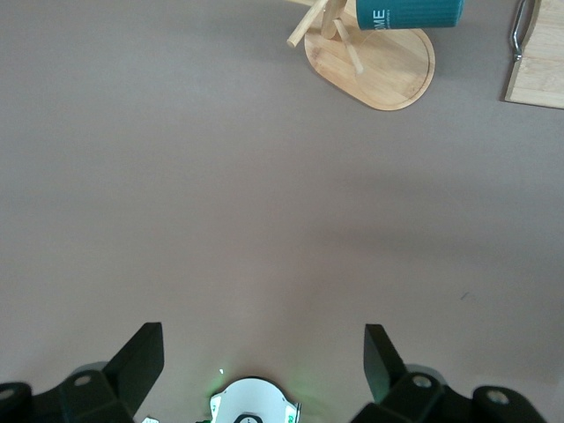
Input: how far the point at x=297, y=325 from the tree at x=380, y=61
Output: 51.1 centimeters.
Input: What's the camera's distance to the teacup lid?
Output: This photo doesn't show any teacup lid.
